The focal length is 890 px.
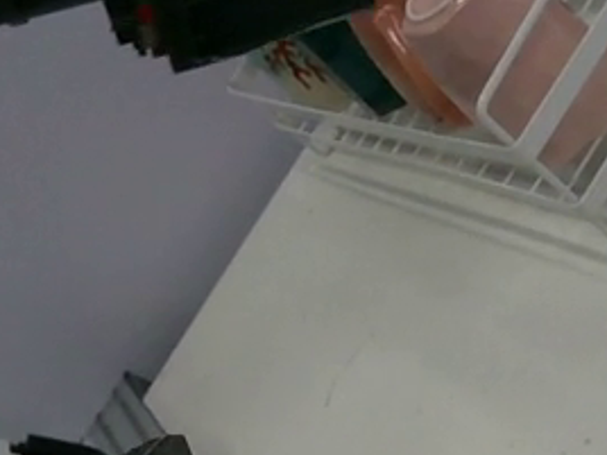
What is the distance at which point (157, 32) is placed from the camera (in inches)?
13.39

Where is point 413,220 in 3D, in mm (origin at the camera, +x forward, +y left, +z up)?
(660, -82, 5)

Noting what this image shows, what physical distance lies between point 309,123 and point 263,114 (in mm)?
52

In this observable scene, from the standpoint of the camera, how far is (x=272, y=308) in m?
0.752

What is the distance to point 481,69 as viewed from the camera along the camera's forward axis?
17.90 inches

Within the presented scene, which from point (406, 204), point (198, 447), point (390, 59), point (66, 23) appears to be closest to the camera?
point (390, 59)

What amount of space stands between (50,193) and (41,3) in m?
0.489

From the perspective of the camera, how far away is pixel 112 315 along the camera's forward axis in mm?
876

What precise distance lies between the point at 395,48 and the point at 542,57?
116 millimetres

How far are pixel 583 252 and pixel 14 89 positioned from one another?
51.2cm

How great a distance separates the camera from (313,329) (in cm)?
68.7

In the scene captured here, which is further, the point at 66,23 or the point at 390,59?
the point at 66,23

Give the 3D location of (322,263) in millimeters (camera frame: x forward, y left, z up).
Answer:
(729, -17, -30)

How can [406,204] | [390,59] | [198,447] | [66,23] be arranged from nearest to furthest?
[390,59], [406,204], [198,447], [66,23]

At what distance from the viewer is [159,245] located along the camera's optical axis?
87.7 cm

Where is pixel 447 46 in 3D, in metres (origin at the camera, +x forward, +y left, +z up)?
(0.453, -0.073, 0.090)

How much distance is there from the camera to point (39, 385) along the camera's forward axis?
34.02 inches

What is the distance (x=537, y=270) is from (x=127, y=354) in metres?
0.486

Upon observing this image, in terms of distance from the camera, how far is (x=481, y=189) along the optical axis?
24.24 inches

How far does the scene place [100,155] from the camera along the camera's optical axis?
2.749 ft

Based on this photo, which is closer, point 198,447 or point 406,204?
point 406,204

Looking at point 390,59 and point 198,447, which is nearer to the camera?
point 390,59

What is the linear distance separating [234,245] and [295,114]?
15.0cm
